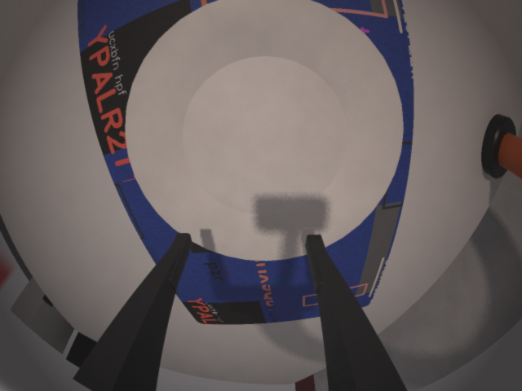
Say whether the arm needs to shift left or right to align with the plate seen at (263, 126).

Right

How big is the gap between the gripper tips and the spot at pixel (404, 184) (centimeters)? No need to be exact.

17 cm

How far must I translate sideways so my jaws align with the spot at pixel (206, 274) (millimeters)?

Left 59 mm

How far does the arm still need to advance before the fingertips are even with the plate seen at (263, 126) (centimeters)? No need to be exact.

5 cm

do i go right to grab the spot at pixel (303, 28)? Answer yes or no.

Yes

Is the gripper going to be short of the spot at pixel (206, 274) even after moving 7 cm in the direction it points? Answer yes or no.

No

